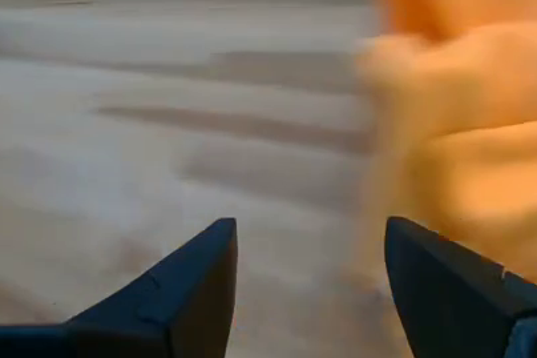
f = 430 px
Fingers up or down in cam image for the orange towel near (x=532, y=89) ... Up
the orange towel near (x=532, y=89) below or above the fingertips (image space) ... Above
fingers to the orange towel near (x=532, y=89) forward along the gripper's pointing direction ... 8.6 cm
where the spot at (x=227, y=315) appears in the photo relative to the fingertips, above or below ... Below
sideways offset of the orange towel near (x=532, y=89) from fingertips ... 9.8 cm to the right
